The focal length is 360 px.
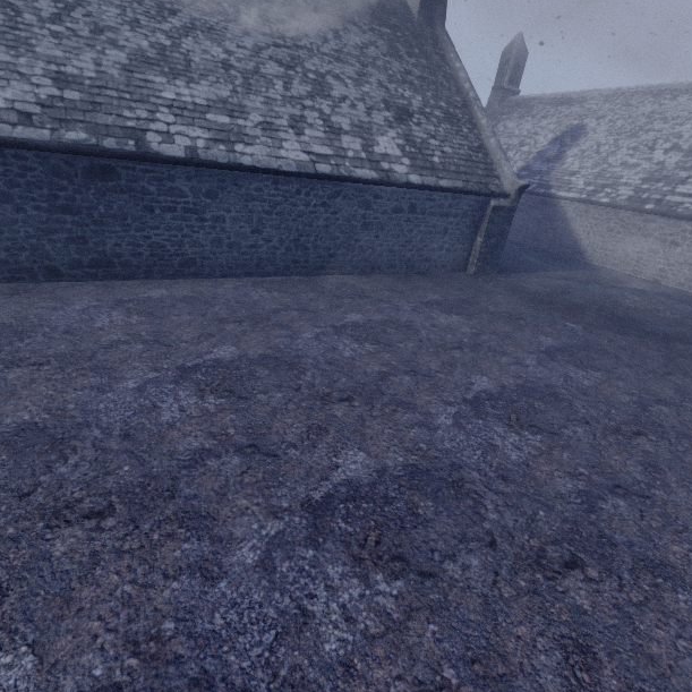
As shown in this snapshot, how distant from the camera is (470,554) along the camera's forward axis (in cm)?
357

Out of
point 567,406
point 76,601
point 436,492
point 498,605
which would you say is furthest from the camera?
point 567,406

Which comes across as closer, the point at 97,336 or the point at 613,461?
the point at 613,461

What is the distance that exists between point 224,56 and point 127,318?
7704mm

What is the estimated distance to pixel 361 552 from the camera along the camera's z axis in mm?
3456

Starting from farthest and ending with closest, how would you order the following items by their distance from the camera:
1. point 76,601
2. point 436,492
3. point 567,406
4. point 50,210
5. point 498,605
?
point 50,210
point 567,406
point 436,492
point 498,605
point 76,601

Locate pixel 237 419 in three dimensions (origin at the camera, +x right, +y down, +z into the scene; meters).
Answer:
(-1.48, 1.01, 4.92)

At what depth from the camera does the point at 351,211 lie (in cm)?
1080

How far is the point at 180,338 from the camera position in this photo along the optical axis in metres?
6.75

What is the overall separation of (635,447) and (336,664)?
17.4 feet

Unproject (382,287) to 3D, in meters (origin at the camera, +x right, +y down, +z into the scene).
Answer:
(1.10, -1.78, 11.04)

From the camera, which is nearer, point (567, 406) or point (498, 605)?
point (498, 605)

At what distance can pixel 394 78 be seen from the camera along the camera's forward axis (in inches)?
492

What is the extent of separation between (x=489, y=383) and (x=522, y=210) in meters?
19.8

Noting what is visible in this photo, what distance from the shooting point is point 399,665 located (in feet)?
8.85

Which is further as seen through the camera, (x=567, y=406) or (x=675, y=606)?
(x=567, y=406)

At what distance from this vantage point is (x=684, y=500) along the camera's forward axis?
15.1ft

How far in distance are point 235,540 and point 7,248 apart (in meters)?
8.50

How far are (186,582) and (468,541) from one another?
2687 mm

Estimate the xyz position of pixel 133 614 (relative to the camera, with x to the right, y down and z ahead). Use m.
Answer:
(-1.65, 2.09, 2.78)

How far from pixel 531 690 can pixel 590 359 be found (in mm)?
7185

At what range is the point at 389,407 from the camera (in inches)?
221

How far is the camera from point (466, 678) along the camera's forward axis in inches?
105
